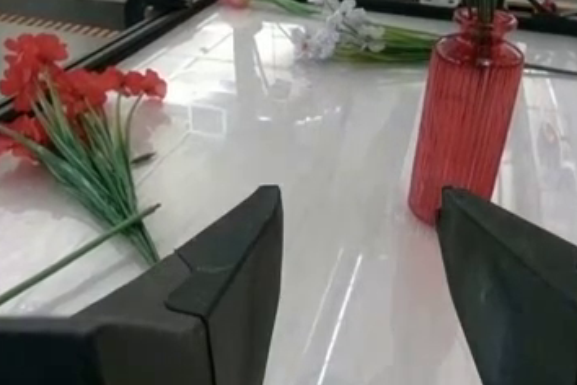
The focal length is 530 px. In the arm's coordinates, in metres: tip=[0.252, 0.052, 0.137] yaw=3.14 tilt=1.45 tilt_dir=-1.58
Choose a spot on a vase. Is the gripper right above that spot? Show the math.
Vase: at (466, 124)
Where the gripper would land: below the picture
Gap right in the picture ≈ 0.084 m
Gap up in the picture ≈ 0.187 m
Picture right, in the arm's axes = (cos(yaw), sin(yaw)) = (cos(3.14), sin(3.14)) = (-1.000, 0.002)
Picture up, in the arm's axes = (-sin(yaw), cos(yaw)) = (-0.002, -1.000)
Move = gap right * picture right + gap up * picture up = 0.084 * (-1.000, 0.002) + 0.187 * (-0.002, -1.000) = (-0.084, -0.187) m
Target = tip + move = (0.252, 0.052) + (-0.084, -0.187) = (0.168, -0.135) m
Length of the move = sqrt((-0.084)^2 + (-0.187)^2) = 0.205 m
Lined up (within 0.02 m)? 0.205 >= 0.02, so no
